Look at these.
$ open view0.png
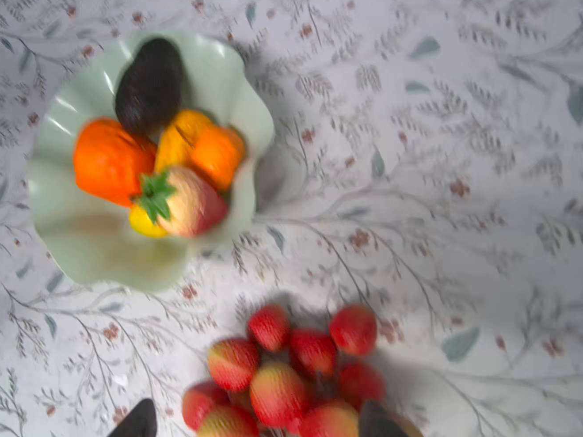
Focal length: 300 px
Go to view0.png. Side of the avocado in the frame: left.
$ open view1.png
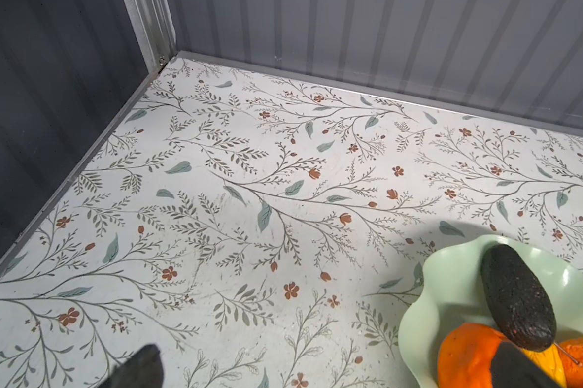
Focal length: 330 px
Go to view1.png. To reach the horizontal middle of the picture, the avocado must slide left.
